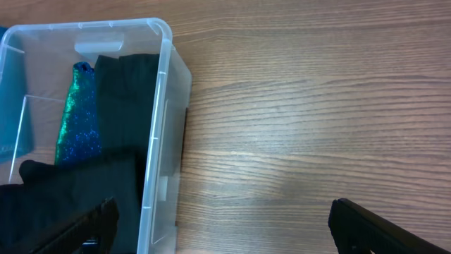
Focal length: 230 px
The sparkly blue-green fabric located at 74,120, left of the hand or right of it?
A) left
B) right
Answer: A
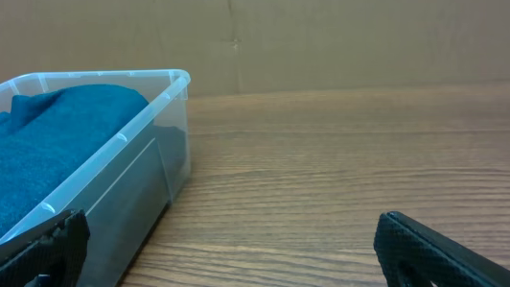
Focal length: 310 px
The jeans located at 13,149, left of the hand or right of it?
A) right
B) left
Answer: B
